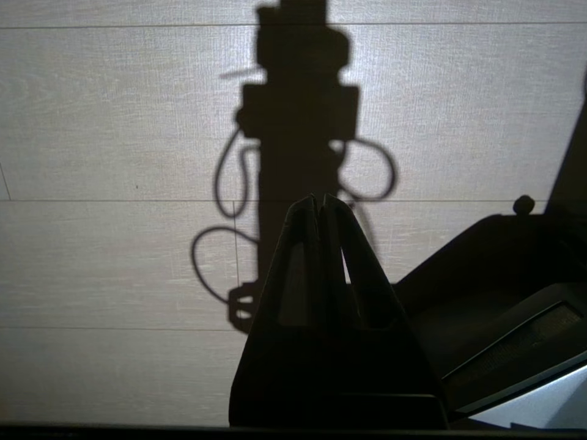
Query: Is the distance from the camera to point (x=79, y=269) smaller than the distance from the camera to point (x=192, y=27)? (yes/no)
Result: No.
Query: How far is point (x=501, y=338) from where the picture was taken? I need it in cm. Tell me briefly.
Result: Point (x=501, y=338) sits 34.0 cm from the camera.
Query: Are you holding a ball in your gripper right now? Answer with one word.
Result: No
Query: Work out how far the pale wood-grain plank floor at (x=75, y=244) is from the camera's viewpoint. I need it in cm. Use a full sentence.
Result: In this image, the depth of the pale wood-grain plank floor at (x=75, y=244) is roughly 51.2 cm.
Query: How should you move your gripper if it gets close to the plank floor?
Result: Slowly and gently, to avoid scratching it.
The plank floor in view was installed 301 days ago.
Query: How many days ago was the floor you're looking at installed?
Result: 301 days ago
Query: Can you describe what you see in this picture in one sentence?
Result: My dark gripper points out over a pale wood-grain plank floor, with the shadow of an arm and looping cables falling across it and a dark object at the lower right.
